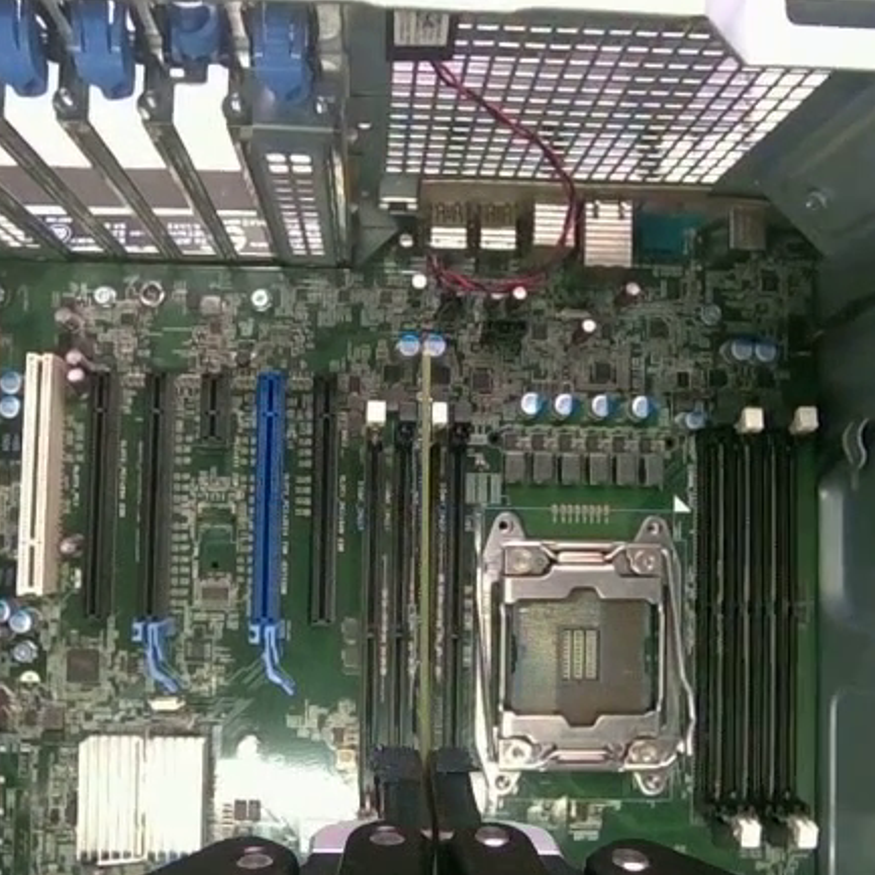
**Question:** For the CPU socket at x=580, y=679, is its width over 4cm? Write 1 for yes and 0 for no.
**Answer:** 1

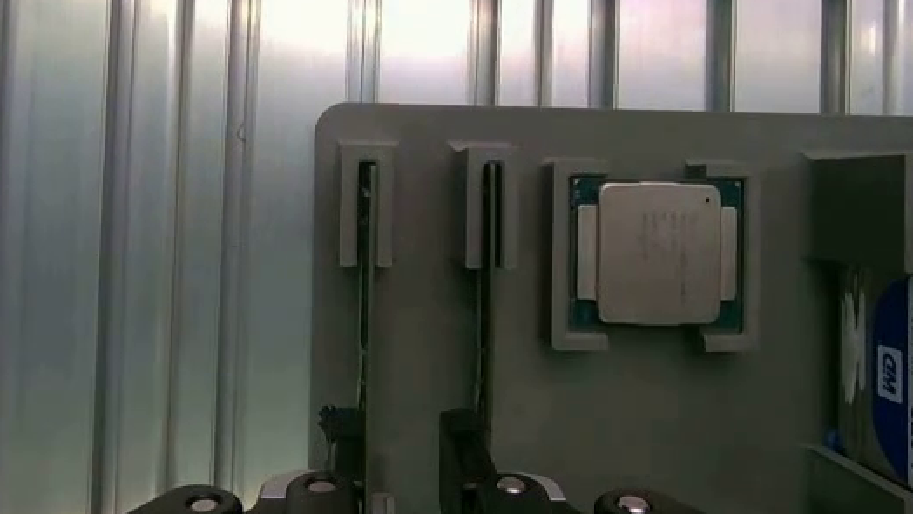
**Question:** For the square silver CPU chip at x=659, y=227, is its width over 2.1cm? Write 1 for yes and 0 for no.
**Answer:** 1

